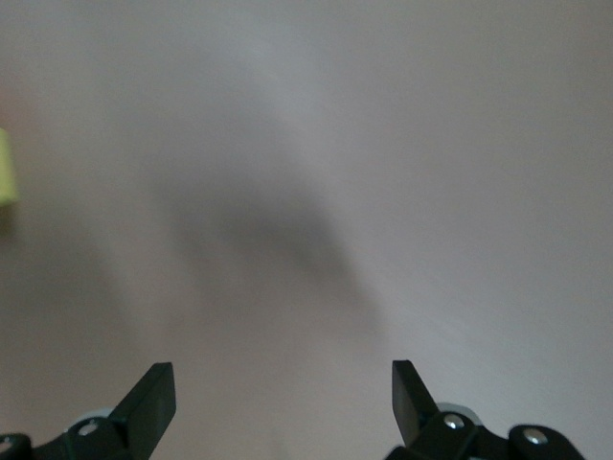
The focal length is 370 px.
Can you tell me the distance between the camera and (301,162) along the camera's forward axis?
28.9cm

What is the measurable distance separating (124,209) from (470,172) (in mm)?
272

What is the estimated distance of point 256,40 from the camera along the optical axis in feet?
1.006

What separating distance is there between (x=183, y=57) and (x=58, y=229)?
17.8 centimetres

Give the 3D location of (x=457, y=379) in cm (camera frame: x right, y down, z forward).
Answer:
(10.3, 10.3, 25.6)

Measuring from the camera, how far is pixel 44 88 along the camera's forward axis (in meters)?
0.326

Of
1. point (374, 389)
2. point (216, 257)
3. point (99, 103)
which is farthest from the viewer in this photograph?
point (99, 103)

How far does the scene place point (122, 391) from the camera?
284 millimetres

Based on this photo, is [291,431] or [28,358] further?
[28,358]

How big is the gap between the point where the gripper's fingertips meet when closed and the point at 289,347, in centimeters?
11.2

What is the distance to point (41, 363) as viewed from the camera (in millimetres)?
295

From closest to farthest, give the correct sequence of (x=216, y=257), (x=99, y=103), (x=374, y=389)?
(x=374, y=389)
(x=216, y=257)
(x=99, y=103)

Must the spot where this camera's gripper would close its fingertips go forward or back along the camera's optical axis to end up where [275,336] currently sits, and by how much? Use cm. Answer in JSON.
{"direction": "forward", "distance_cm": 11.1}

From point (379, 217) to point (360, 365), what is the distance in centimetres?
10.9

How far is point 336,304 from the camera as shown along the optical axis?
0.894ft

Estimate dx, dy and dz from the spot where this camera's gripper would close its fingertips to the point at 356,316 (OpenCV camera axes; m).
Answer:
(0.046, 0.002, 0.106)

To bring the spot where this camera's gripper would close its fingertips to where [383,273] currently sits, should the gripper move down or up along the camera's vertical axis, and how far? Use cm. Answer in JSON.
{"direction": "up", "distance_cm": 2.9}

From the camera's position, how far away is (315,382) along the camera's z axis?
10.52 inches

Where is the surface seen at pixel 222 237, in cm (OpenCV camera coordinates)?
(-6.7, 0.4, 28.9)

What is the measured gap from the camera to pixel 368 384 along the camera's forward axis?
26.3 centimetres

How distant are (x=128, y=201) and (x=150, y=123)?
0.068 meters

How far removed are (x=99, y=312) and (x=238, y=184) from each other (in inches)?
5.97

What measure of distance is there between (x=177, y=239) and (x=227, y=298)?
62mm

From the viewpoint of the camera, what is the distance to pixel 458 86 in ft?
0.925

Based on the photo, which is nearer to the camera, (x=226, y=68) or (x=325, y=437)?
(x=325, y=437)

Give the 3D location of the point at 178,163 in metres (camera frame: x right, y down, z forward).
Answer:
(-0.106, -0.055, 0.301)

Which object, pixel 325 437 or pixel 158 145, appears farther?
pixel 158 145
